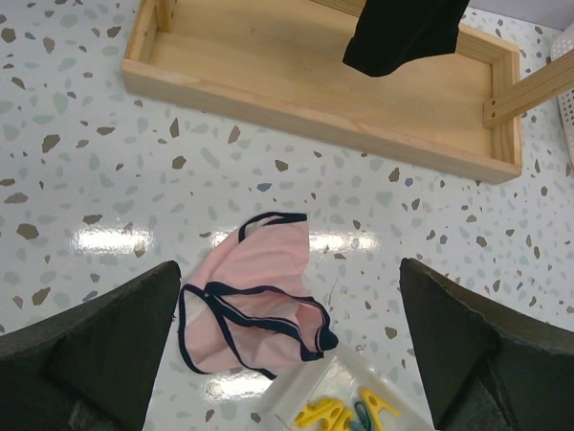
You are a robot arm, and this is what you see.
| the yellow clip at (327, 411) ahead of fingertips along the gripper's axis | 0.029 m |
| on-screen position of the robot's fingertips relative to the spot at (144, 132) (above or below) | below |
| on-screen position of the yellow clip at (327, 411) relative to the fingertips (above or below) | below |
